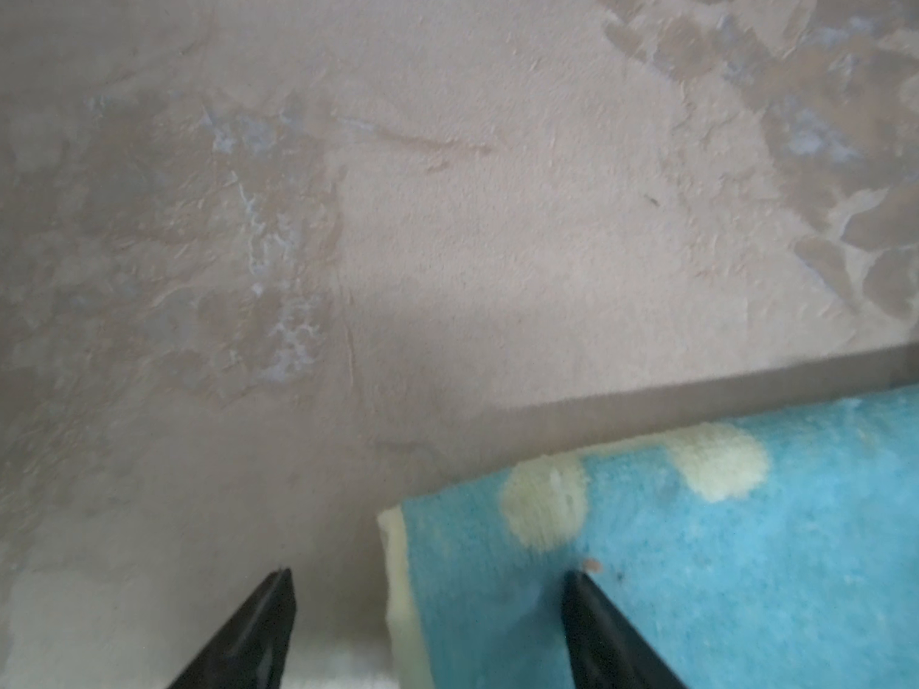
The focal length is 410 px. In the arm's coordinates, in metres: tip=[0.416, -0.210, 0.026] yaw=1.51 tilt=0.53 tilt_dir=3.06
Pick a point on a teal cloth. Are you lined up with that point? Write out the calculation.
Teal cloth: pixel (851, 580)
Spot straight below the gripper: (425, 557)
Error right in the image ≈ 0.102 m
Error up in the image ≈ -0.007 m
Image right, in the arm's axes = (cos(yaw), sin(yaw)) = (cos(1.51), sin(1.51)) = (0.061, 0.998)
Image up, in the arm's axes = (-sin(yaw), cos(yaw)) = (-0.998, 0.061)
Move = error right × image right + error up × image up = 0.102 × (0.061, 0.998) + (-0.007) × (-0.998, 0.061) = (0.013, 0.101) m
New position = tip + move = (0.416, -0.210) + (0.013, 0.101) = (0.429, -0.109) m
Distance to move = √(0.013² + 0.101²) = 0.102 m
Lined up (within 0.02 m)? 0.102 ≥ 0.02, so no
